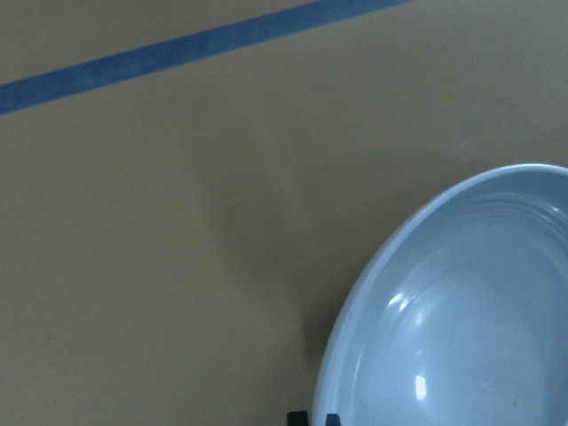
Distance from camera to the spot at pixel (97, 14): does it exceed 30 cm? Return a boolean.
False

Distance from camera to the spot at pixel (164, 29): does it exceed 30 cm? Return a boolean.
False

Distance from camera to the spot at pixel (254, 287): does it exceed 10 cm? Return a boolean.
True

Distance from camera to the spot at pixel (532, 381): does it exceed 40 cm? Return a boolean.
False

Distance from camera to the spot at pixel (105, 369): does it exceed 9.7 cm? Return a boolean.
True

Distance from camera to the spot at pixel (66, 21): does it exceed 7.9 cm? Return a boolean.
True

